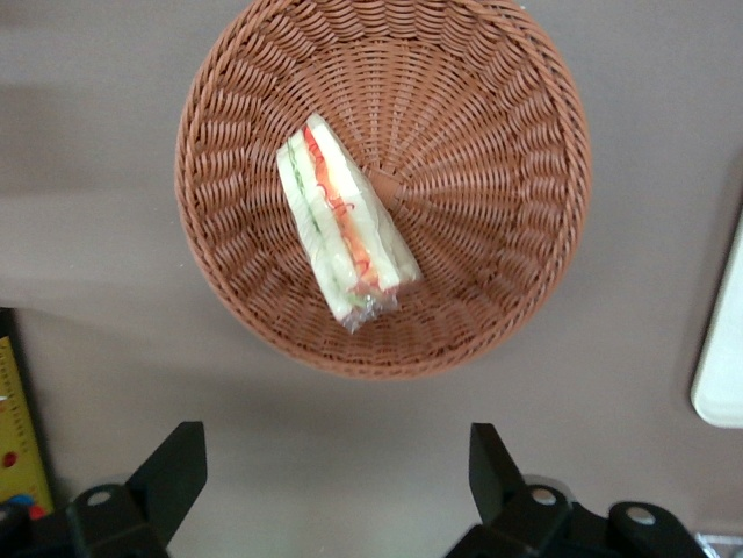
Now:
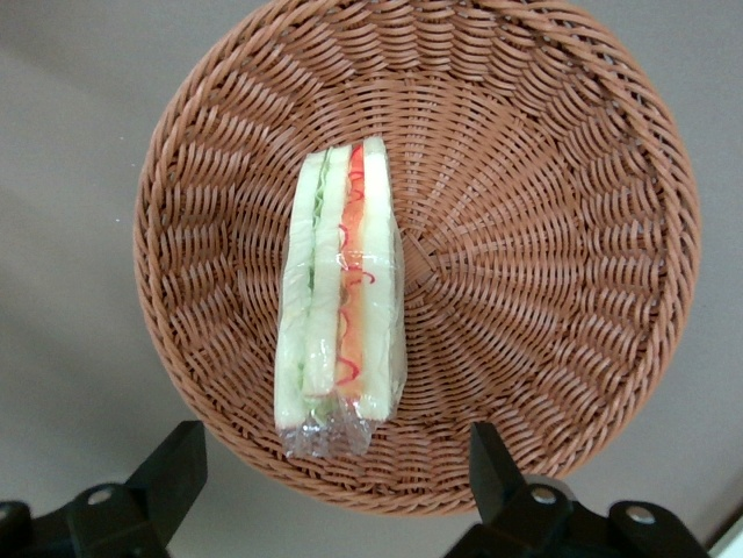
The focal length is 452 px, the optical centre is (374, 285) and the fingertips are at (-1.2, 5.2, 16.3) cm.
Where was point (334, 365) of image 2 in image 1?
[353, 268]
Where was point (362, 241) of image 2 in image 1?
[335, 186]
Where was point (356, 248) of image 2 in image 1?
[334, 192]
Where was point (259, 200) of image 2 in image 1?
[263, 200]
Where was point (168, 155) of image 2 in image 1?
[191, 199]
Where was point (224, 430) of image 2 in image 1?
[320, 362]
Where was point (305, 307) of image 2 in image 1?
[319, 243]
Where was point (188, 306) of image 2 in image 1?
[255, 293]
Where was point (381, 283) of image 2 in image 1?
[359, 205]
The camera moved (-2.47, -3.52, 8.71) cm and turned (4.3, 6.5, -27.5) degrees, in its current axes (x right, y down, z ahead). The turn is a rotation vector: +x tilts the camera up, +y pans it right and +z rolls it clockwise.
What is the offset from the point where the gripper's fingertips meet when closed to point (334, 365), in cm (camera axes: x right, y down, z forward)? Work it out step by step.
Same point in image 1: (353, 268)
Lens distortion: small
With the camera's turn undone = (353, 268) rotated by (-4.3, -6.5, 27.5) degrees = (305, 281)
Disparity in y = 281 - 365 = -84 px
Pixels from centre = 281 - 285 = -4 px
Depth = (focal length * move down - pixels from centre * move ahead) / disparity = (452 * (-3.52) - (-4) * 8.71) / (-84) = (-1591.04 - (-34.84)) / (-84) = -1556.2 / (-84) = 18.5 cm
Right of the camera = (x - centre x) * depth / focal length = (334 - 374) * 18.5 / 452 = -1.6 cm
Down from the camera = (y - centre y) * depth / focal length = (365 - 285) * 18.5 / 452 = 3.3 cm
From the fingertips = (right, down, depth) - fingertips = (-1.6, 3.3, 18.5) - (-1.2, 5.2, 16.3) = (-0.4, -1.9, 2.2) cm
Between the fingers? no
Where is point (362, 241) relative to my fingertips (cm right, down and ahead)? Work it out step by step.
Same point in image 1: (335, 186)
Lens distortion: small
With the camera's turn undone = (335, 186) rotated by (-4.3, -6.5, 27.5) degrees = (328, 200)
Disparity in y = 200 - 241 = -41 px
Pixels from centre = 200 - 285 = -85 px
Depth = (focal length * move down - pixels from centre * move ahead) / disparity = (452 * (-3.52) - (-85) * 8.71) / (-41) = (-1591.04 - (-740.35)) / (-41) = -850.69 / (-41) = 20.7 cm
Right of the camera = (x - centre x) * depth / focal length = (362 - 374) * 20.7 / 452 = -0.5 cm
Down from the camera = (y - centre y) * depth / focal length = (241 - 285) * 20.7 / 452 = -2.0 cm
From the fingertips = (right, down, depth) - fingertips = (-0.5, -2.0, 20.7) - (-1.2, 5.2, 16.3) = (0.7, -7.2, 4.4) cm
Between the fingers? no
